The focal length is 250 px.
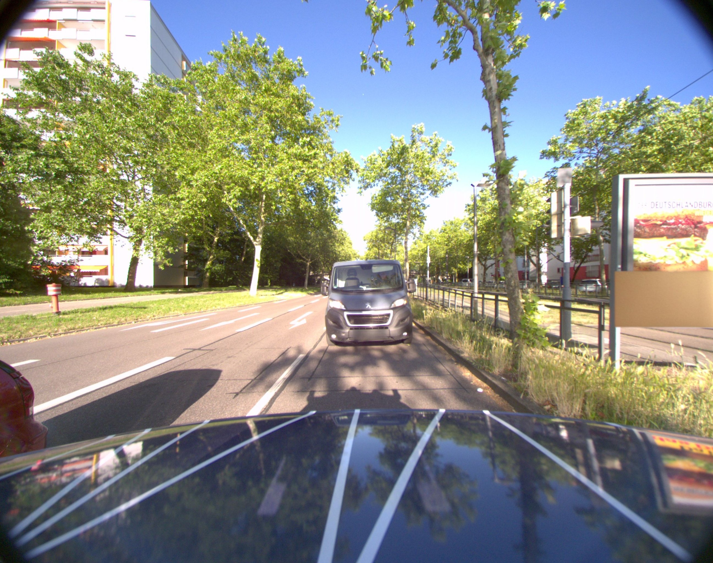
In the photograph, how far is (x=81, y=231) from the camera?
14.1m

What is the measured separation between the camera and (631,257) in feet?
10.5

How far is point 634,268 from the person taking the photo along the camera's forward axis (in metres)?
3.19

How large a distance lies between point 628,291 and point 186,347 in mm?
9241

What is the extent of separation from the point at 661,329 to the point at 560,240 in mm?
3052

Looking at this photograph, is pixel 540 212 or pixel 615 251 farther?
pixel 540 212

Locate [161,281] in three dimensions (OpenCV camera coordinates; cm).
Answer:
(-2853, -36, 3642)

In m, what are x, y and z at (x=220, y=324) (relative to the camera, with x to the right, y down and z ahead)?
(-5.87, 1.72, 10.72)

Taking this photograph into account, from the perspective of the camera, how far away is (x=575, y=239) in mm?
5482

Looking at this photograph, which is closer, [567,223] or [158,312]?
[567,223]

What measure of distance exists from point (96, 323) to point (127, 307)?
3.62 m

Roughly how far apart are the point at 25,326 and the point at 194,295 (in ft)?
43.5

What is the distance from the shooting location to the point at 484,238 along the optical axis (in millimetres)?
32167

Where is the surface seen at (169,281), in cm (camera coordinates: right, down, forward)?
(-2863, -39, 3803)

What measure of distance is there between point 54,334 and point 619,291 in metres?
14.3

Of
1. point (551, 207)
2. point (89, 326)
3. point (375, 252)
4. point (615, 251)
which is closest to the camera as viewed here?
point (615, 251)

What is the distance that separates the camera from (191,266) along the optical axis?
35268 mm

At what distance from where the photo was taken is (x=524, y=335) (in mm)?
4088

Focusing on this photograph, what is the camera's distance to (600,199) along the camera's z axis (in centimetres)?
1709

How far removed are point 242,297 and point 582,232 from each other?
21335 mm

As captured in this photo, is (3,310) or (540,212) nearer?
(3,310)

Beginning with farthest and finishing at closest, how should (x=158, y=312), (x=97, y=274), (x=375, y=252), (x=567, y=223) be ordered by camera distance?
(x=375, y=252) → (x=97, y=274) → (x=158, y=312) → (x=567, y=223)

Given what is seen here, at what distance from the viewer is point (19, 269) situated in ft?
45.1
